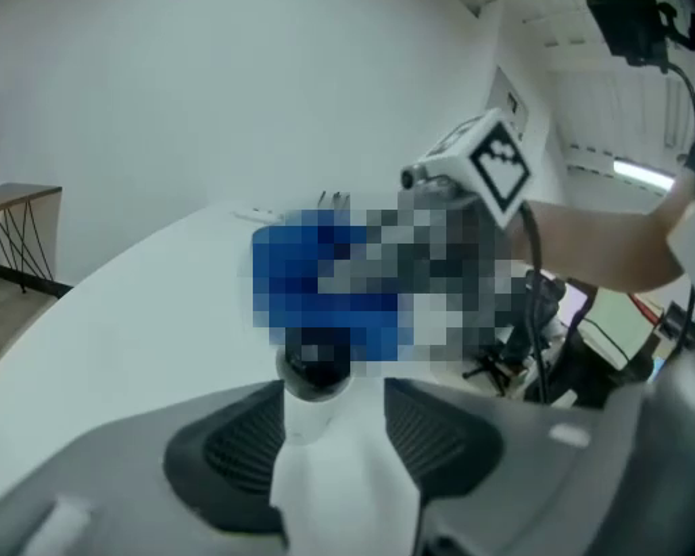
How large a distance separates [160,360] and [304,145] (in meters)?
0.99

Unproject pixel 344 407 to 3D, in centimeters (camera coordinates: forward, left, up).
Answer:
(21.3, 0.1, -15.1)

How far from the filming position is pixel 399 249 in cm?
13.4

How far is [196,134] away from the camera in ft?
2.08

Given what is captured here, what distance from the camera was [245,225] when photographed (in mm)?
688

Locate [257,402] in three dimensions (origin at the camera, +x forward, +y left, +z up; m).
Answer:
(0.065, 0.033, -0.048)

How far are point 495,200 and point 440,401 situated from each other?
130mm

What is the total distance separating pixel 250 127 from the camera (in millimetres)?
716

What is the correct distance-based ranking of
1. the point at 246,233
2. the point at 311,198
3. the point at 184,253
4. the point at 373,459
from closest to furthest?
the point at 373,459, the point at 184,253, the point at 246,233, the point at 311,198

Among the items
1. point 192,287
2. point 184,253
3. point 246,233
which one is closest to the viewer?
point 192,287

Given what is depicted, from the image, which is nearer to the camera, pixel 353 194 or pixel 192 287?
pixel 192 287

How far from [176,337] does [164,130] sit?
0.98 metres

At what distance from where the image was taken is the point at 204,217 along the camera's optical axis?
619mm

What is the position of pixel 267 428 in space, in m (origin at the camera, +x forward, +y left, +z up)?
(0.070, 0.033, -0.064)

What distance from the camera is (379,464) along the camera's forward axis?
162 mm

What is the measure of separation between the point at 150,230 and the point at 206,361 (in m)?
1.01

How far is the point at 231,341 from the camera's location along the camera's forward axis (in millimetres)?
237

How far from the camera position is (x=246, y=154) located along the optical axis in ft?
2.52

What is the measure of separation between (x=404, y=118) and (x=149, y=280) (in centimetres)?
126.6

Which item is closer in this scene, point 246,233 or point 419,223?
point 419,223

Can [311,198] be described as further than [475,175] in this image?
Yes

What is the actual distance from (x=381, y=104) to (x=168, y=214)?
3.880ft

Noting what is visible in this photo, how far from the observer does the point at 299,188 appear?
0.93m
